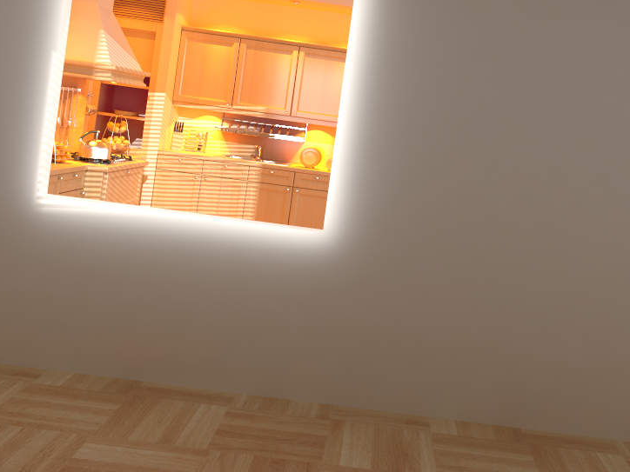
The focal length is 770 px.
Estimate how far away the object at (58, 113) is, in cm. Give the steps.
Endpoints: (61, 88), (58, 126)
True size ≈ 31.5 cm
Apparent size = √((61 − 58)² + (126 − 88)²) = 38 px
Depth = focal length × true size / apparent size = 770 × 31.5 / 38 = 638.3 cm
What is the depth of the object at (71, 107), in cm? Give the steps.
Endpoints: (74, 90), (68, 126)
True size ≈ 31.6 cm
Apparent size = √((74 − 68)² + (126 − 90)²) = 36 px
Depth = focal length × true size / apparent size = 770 × 31.6 / 36 = 675.9 cm
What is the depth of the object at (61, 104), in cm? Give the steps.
Endpoints: (61, 87), (59, 123)
True size ≈ 29.6 cm
Apparent size = √((61 − 59)² + (123 − 87)²) = 36 px
Depth = focal length × true size / apparent size = 770 × 29.6 / 36 = 633.1 cm
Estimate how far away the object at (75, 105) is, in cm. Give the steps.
Endpoints: (77, 89), (72, 126)
True size ≈ 32.9 cm
Apparent size = √((77 − 72)² + (126 − 89)²) = 37 px
Depth = focal length × true size / apparent size = 770 × 32.9 / 37 = 684.7 cm
